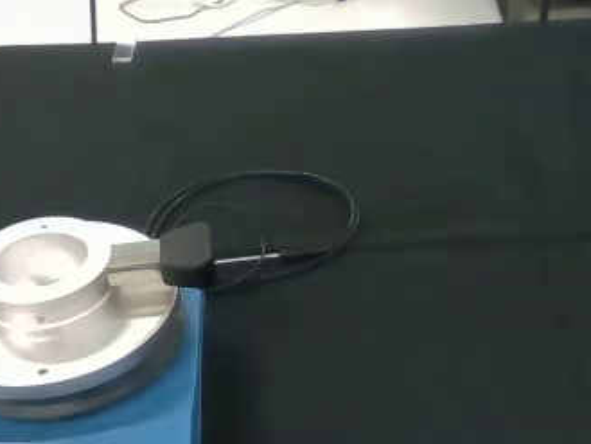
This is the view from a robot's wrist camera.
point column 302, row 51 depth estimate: 104.8 cm
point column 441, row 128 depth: 92.6 cm
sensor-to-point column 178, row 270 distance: 61.4 cm
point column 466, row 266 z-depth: 77.7 cm
